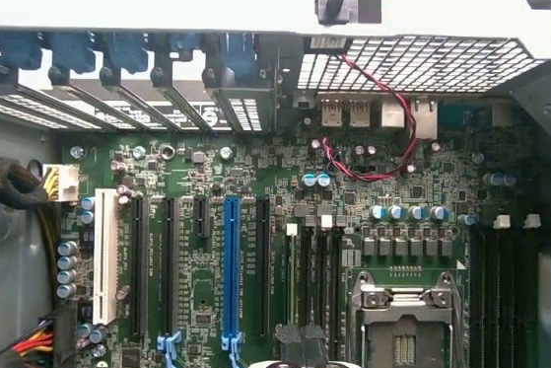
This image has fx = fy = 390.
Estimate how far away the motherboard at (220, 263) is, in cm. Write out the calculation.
Actual span ≈ 27.7 cm
Endpoints: (67, 273), (481, 248)
Apparent span = √((481 − 67)² + (273 − 248)²) = 415 px
Depth = focal length × actual span / apparent span = 390 × 27.7 / 415 = 26.0 cm
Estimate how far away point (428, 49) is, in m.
0.164
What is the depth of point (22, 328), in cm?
23.3
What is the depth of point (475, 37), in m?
0.115
